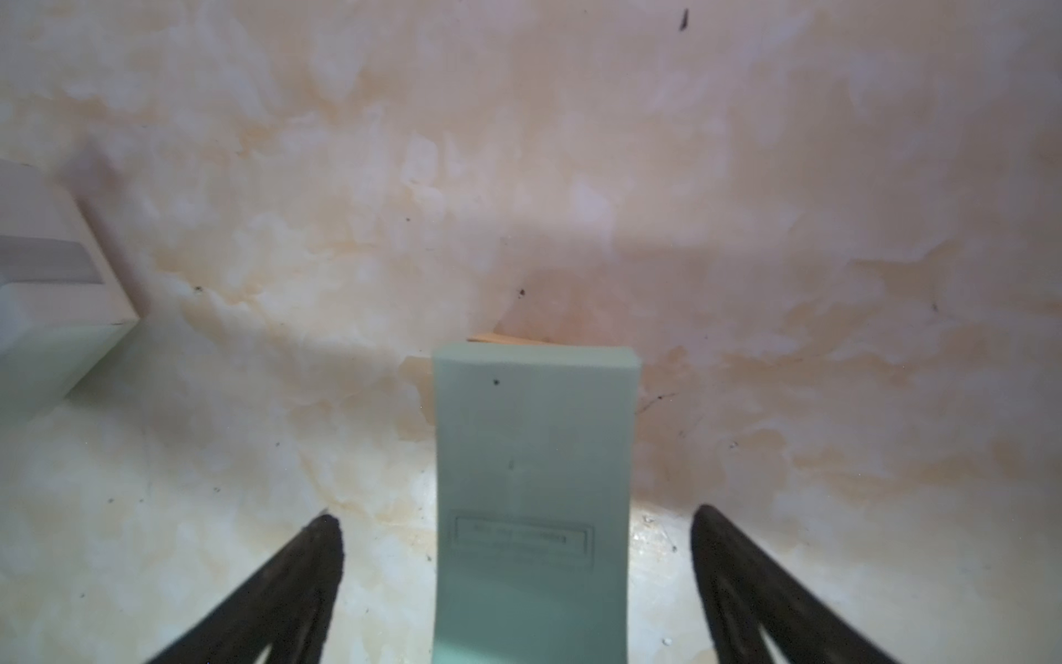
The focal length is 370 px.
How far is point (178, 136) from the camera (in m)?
0.16
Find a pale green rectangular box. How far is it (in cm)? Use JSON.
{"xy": [534, 449], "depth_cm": 9.1}
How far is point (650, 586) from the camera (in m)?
0.13
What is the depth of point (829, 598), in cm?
11.9
